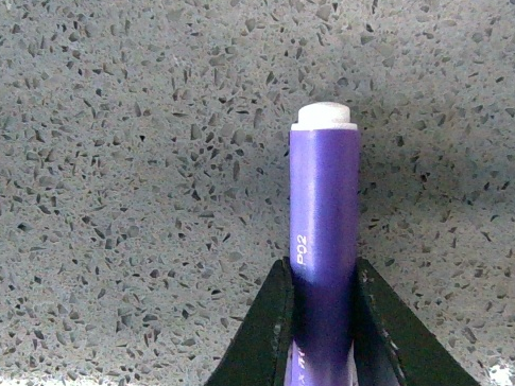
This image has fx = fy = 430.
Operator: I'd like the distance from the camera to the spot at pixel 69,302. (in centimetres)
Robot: 11 cm
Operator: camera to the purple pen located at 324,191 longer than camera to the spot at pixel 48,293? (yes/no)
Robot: no
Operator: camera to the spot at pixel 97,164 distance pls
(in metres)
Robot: 0.11 m
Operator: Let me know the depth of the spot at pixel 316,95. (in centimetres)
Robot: 10 cm
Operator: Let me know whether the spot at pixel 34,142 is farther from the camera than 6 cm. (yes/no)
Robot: yes
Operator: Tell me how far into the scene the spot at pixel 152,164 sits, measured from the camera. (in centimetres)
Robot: 10 cm
